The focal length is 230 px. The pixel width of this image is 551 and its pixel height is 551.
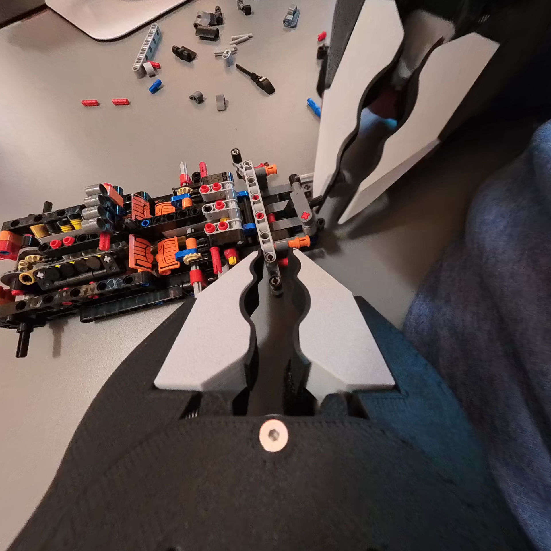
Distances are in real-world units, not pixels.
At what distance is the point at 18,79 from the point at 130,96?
0.463 feet

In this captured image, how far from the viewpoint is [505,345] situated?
10.4 cm

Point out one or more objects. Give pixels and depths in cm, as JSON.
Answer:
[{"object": "half-built lego model", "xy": [143, 238], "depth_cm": 15.2}, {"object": "tabletop", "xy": [89, 143], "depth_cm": 22.1}]

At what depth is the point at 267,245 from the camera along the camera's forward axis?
0.15 meters

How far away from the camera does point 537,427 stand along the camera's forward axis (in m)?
0.09

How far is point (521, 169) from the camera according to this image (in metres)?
0.13

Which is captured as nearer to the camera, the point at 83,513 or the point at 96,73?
the point at 83,513

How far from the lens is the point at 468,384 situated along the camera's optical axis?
109mm

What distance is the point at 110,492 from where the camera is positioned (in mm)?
42

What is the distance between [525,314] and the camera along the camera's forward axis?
9.4 centimetres

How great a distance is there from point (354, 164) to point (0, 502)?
32.1cm

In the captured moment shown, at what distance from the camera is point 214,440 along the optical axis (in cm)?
4.8

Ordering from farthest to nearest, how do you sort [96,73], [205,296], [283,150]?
[96,73] → [283,150] → [205,296]

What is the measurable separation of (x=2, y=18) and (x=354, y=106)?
1.664 ft

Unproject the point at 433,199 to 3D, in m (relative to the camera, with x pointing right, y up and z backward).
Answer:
(0.126, 0.061, -0.185)

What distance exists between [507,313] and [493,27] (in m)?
0.13

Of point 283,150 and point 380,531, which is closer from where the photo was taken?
point 380,531

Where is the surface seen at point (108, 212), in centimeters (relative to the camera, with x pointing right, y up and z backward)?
(-9.8, 3.7, -13.5)
